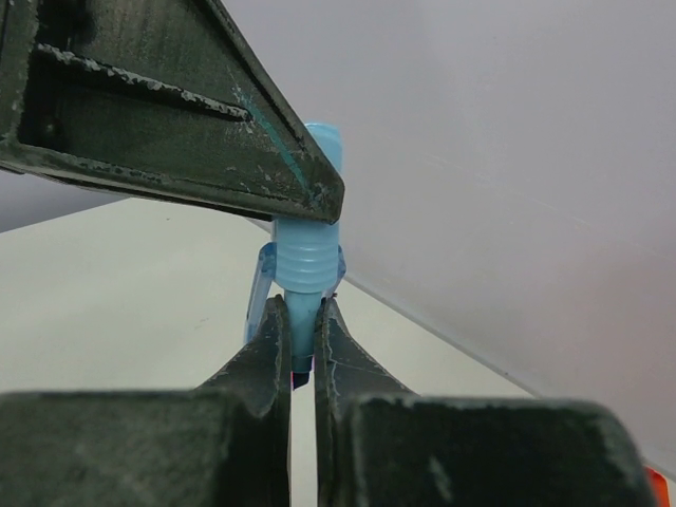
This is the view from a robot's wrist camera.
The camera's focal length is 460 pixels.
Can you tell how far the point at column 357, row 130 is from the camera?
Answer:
68.6cm.
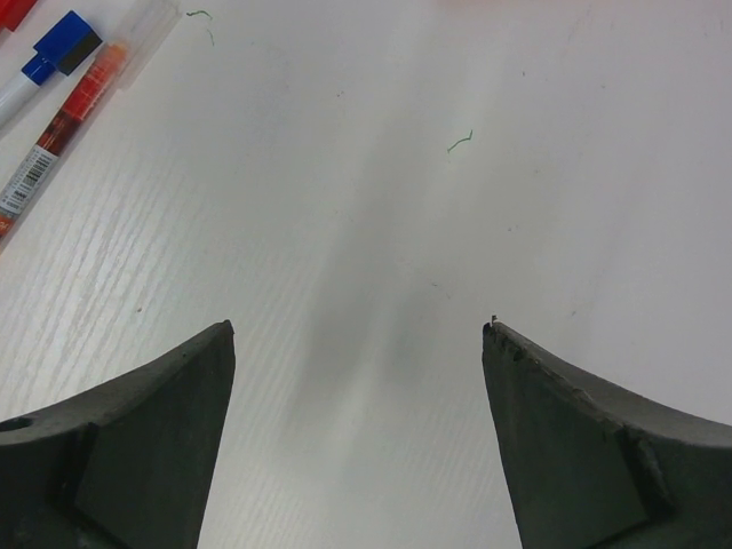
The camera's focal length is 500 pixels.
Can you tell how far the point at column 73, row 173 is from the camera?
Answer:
21.4cm.
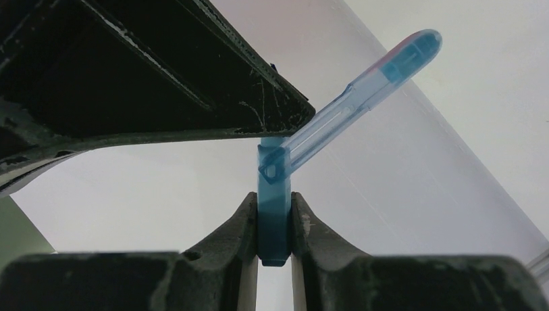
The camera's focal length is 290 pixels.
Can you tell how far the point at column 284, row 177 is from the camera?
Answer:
11.1cm.
